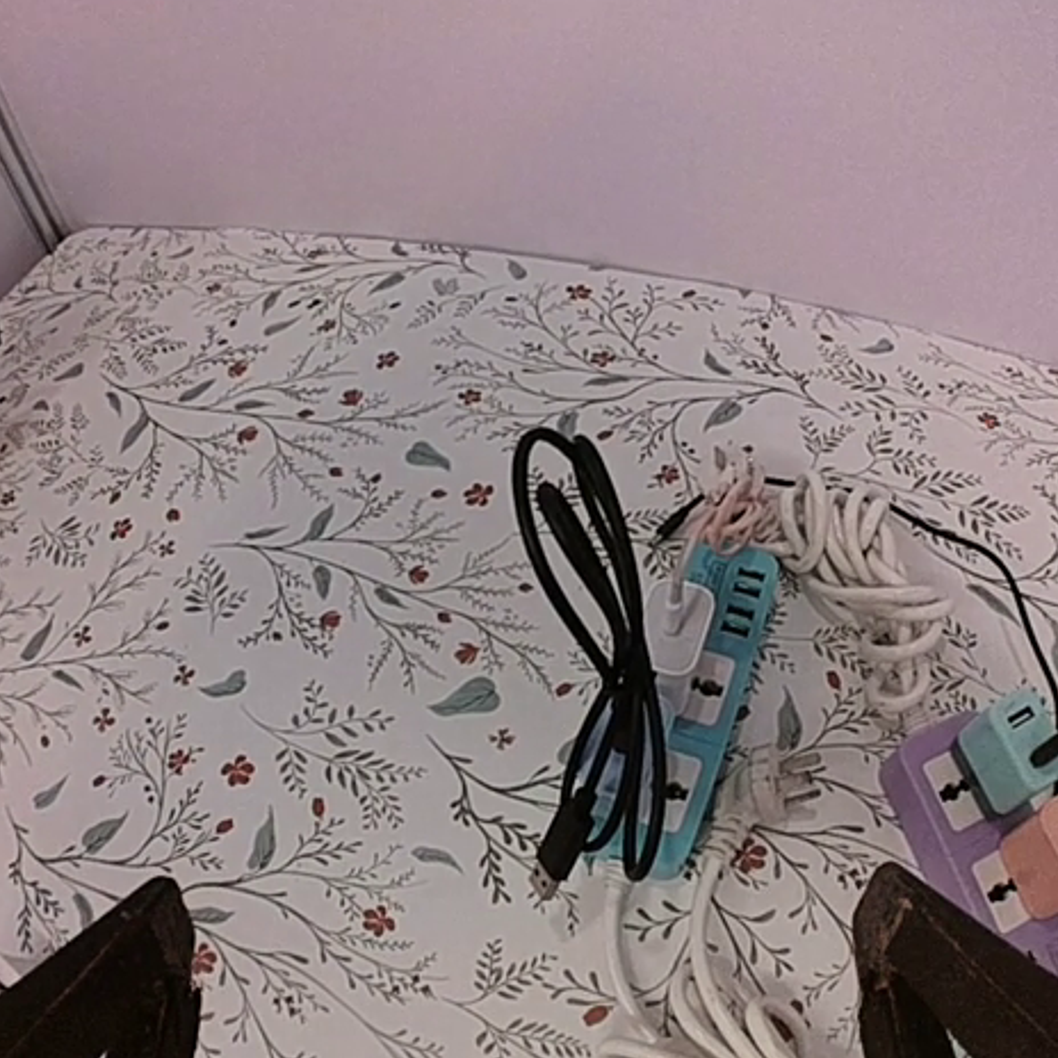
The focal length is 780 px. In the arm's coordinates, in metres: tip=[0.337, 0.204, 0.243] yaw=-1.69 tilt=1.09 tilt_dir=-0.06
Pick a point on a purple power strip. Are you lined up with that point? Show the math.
Purple power strip: at (954, 842)
Spot straight below the gripper: (587, 998)
Gap right in the picture ≈ 0.156 m
Gap up in the picture ≈ 0.041 m
Picture right, in the arm's axes = (cos(yaw), sin(yaw)) = (cos(-1.69), sin(-1.69)) = (-0.119, -0.993)
Picture up, in the arm's axes = (-sin(yaw), cos(yaw)) = (0.993, -0.119)
Move = gap right × picture right + gap up × picture up = 0.156 × (-0.119, -0.993) + 0.041 × (0.993, -0.119) = (0.022, -0.160) m
Goal = tip + move = (0.337, 0.204) + (0.022, -0.160) = (0.359, 0.044) m
Distance to move = √(0.022² + (-0.160)²) = 0.162 m
Lined up (within 0.02 m)? 0.162 ≥ 0.02, so no
